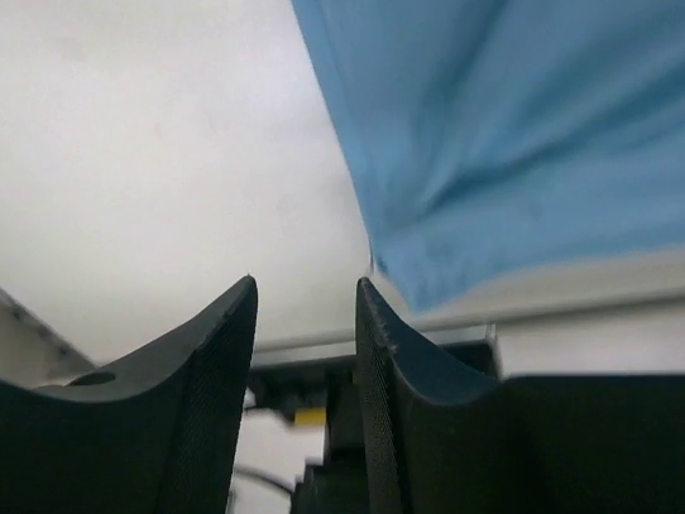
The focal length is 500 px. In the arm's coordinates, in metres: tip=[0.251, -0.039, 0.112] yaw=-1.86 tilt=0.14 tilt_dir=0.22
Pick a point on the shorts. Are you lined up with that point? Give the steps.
Shorts: at (526, 110)
Spot straight below the gripper: (328, 106)
Offset right in the picture ≈ 0.087 m
Offset up in the picture ≈ 0.004 m
Picture right, in the arm's axes = (cos(yaw), sin(yaw)) = (cos(-1.86), sin(-1.86)) = (-0.285, -0.958)
Picture up, in the arm's axes = (-sin(yaw), cos(yaw)) = (0.958, -0.285)
Move = offset right × picture right + offset up × picture up = 0.087 × (-0.285, -0.958) + 0.004 × (0.958, -0.285) = (-0.021, -0.084) m
Target = tip + move = (0.251, -0.039) + (-0.021, -0.084) = (0.230, -0.123) m
Distance to move = √((-0.021)² + (-0.084)²) = 0.087 m
Lined up (within 0.02 m)? 0.087 ≥ 0.02, so no
